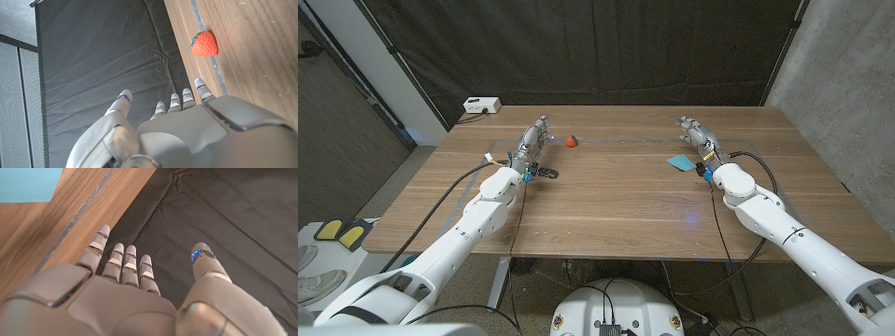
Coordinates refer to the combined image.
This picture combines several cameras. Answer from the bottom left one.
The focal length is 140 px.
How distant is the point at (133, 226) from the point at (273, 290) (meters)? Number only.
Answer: 0.558
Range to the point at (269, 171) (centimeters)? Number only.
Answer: 54.3
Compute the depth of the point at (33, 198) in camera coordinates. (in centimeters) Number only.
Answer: 17.5
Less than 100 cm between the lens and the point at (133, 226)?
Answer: yes
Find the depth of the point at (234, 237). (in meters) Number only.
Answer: 0.529
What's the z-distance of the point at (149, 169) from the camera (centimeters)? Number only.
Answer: 42.6
